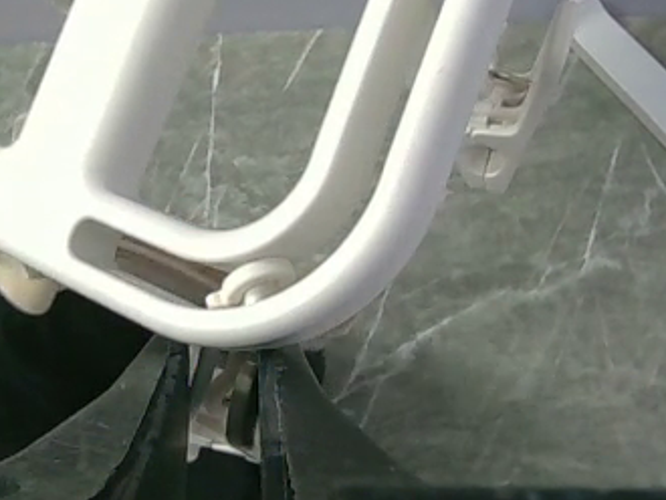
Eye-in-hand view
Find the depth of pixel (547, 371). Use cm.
52.3 centimeters
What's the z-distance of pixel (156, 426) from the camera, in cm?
9.4 centimeters
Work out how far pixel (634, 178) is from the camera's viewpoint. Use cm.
55.7 centimeters
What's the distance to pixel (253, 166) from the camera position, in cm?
63.7 centimeters
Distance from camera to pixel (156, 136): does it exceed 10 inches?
no
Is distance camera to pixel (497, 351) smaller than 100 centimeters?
yes
